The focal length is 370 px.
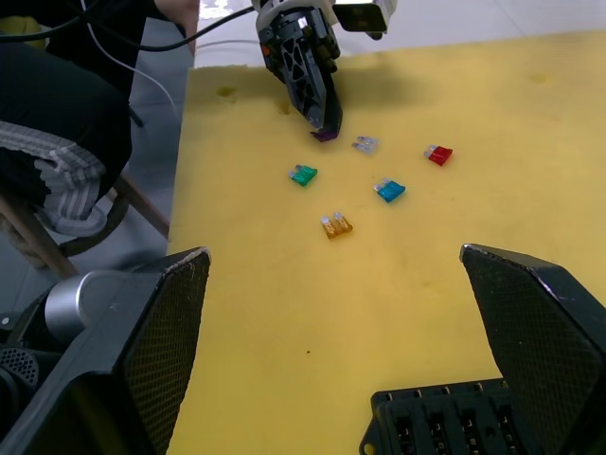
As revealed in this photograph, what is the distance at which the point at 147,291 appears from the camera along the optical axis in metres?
0.070

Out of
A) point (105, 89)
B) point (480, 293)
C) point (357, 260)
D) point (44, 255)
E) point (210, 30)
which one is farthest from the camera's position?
point (44, 255)

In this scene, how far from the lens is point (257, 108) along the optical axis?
0.349 m

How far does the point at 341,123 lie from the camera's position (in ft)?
1.076

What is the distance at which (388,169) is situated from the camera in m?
0.300

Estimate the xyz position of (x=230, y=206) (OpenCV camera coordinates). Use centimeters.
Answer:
(-5.4, -1.7, 28.4)

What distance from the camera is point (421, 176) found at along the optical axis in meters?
0.295

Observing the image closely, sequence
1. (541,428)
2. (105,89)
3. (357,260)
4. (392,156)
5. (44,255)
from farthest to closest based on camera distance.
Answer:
1. (44,255)
2. (105,89)
3. (392,156)
4. (357,260)
5. (541,428)

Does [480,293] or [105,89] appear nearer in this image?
[480,293]

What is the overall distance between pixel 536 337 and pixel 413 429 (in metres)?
0.119

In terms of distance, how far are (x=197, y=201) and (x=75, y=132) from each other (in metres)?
0.356

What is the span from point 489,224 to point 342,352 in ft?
0.474

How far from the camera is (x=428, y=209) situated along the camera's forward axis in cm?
27.7

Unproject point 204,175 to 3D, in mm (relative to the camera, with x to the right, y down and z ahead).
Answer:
(-78, -43, 304)

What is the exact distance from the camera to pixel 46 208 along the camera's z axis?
0.745 metres

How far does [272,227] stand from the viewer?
0.887 ft

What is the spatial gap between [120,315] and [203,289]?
37 mm

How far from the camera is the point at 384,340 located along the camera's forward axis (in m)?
0.221

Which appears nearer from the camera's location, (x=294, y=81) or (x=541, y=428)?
(x=541, y=428)

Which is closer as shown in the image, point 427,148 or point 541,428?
point 541,428

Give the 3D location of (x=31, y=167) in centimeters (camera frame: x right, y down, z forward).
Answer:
(-42.2, -9.8, 57.7)

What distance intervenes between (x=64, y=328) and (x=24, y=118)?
0.316 metres

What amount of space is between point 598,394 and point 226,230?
0.237 m
